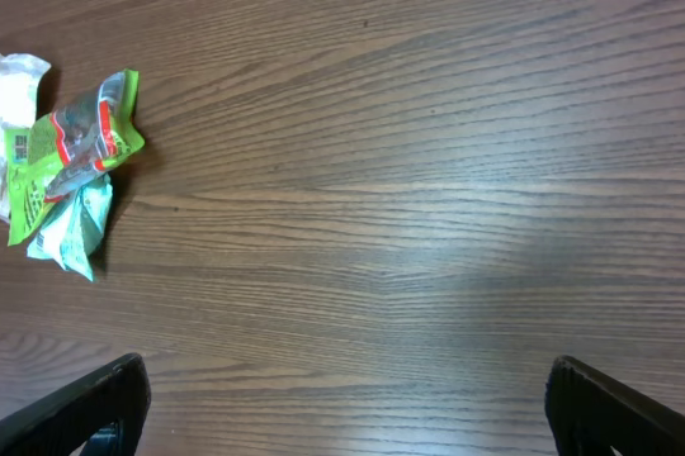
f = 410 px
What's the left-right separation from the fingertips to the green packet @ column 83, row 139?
26.1 centimeters left.
